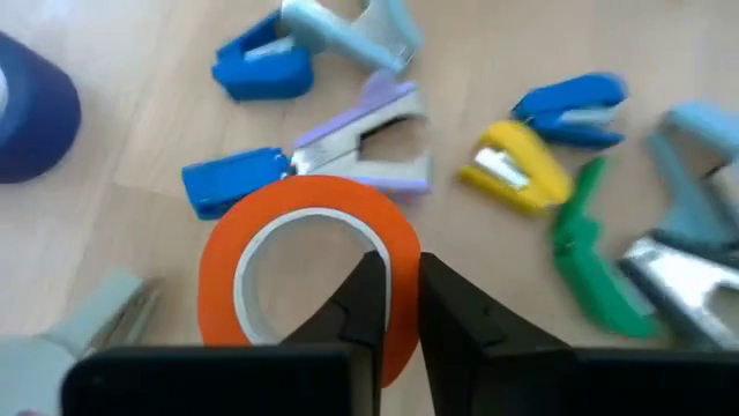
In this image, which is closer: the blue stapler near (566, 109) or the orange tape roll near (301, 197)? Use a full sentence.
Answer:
Looking at the blue stapler near (566, 109) and the orange tape roll near (301, 197), the camera sits closer to the orange tape roll.
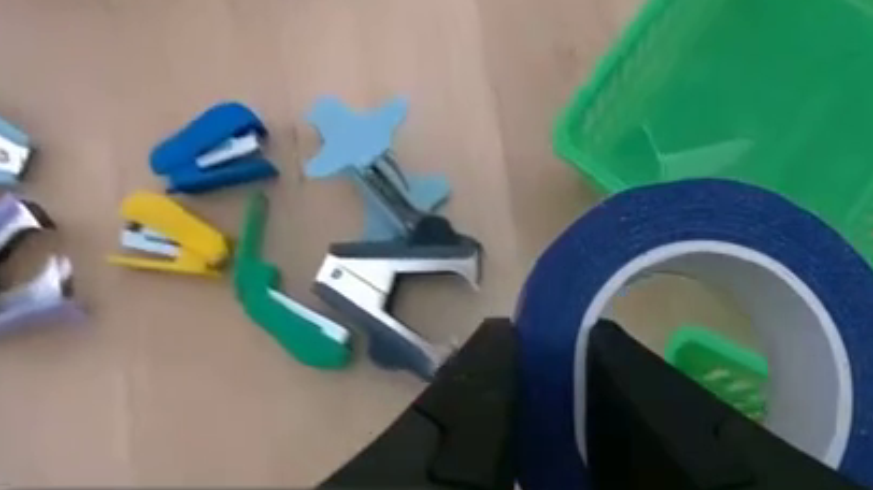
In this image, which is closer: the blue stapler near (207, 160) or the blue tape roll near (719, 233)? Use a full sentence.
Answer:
Looking at the blue stapler near (207, 160) and the blue tape roll near (719, 233), the camera sits closer to the blue tape roll.
